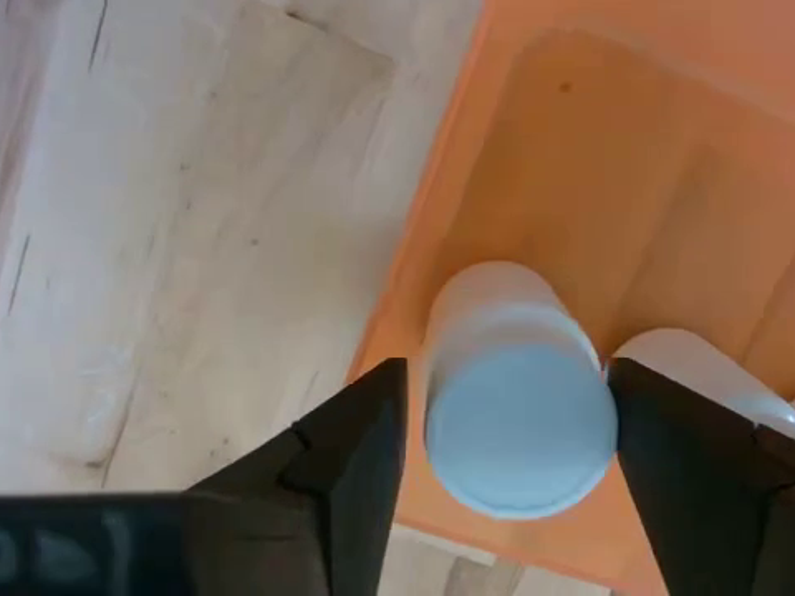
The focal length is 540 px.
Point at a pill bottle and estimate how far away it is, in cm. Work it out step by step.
Pixel: (519, 413)
Endpoints: (426, 392), (607, 388)
Span in the image = sqrt((607 - 426)^2 + (392 - 388)^2) = 181 px
True span: about 3.1 cm
Distance = focal length * true span / span in the image = 540 * 3.1 / 181 = 9.2 cm
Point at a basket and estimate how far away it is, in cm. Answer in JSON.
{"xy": [721, 197], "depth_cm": 16.2}
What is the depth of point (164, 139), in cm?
15.3
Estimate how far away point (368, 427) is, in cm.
7.9
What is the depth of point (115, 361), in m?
0.168
